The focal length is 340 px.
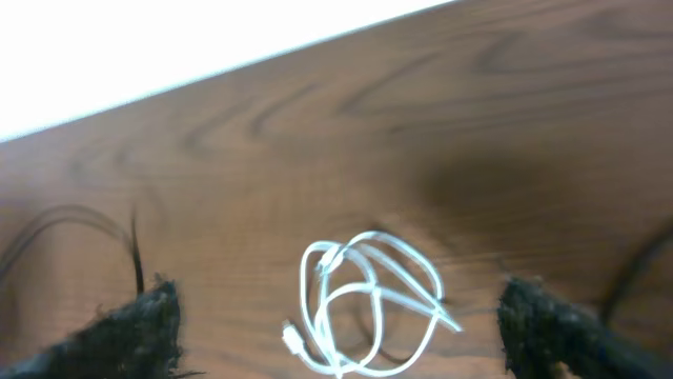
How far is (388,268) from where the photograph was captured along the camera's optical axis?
27.1cm

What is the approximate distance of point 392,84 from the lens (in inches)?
13.35

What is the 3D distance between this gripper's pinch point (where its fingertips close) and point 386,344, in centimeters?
17.9

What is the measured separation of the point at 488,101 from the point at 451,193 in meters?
0.091

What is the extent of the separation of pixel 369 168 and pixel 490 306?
0.481 ft

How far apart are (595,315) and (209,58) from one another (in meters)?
0.446

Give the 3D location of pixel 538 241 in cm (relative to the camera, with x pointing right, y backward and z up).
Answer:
(14.6, -24.1, -3.8)

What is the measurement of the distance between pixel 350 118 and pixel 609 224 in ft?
0.735

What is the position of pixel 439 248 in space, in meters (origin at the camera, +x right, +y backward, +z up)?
(0.082, -0.263, -0.047)

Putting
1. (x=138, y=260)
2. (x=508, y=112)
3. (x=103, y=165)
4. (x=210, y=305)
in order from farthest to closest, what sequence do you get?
1. (x=103, y=165)
2. (x=138, y=260)
3. (x=210, y=305)
4. (x=508, y=112)

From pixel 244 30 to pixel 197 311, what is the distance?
11.77 inches

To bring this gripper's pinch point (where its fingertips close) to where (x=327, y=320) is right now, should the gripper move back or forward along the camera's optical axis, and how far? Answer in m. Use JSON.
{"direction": "forward", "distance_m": 0.177}

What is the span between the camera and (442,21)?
13.73 inches

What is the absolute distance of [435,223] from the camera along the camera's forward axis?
27.2cm

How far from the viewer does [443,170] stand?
287 mm

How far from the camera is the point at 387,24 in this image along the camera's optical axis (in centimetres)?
37.3

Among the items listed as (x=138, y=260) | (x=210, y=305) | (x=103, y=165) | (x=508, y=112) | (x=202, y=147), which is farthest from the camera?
(x=103, y=165)

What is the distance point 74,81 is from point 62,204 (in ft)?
0.541

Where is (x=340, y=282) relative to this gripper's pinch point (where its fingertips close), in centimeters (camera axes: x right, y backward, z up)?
(0.6, -18.5, -4.3)

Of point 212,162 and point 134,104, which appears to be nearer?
point 212,162

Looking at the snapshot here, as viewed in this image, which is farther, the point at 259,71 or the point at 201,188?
the point at 259,71

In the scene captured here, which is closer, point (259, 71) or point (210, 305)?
point (210, 305)

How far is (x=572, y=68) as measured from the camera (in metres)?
0.282

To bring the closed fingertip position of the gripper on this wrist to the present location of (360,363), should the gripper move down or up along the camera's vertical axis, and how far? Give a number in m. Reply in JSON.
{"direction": "down", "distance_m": 0.095}

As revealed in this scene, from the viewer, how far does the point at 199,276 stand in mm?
331

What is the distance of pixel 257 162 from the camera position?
1.183 ft

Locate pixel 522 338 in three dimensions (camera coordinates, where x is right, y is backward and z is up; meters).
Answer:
(0.047, -0.085, -0.038)
